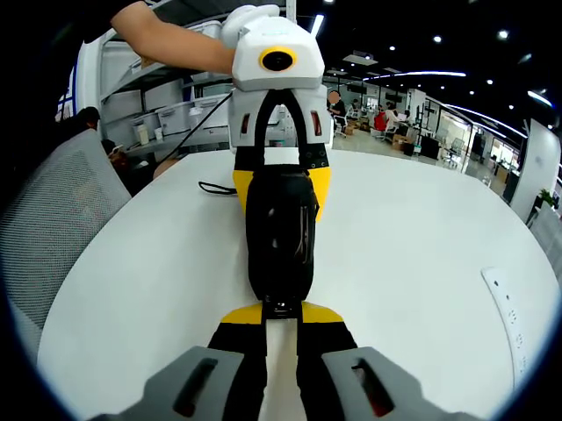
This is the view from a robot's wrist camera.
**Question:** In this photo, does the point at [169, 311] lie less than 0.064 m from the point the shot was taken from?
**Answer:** no

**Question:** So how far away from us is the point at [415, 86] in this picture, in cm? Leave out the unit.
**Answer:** 374.5

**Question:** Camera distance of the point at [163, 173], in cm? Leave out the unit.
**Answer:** 37.4

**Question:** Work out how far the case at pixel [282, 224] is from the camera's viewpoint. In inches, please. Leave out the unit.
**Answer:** 4.1

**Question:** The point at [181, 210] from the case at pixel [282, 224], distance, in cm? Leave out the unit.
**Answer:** 20.1

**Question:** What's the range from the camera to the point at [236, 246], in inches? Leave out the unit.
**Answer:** 7.3

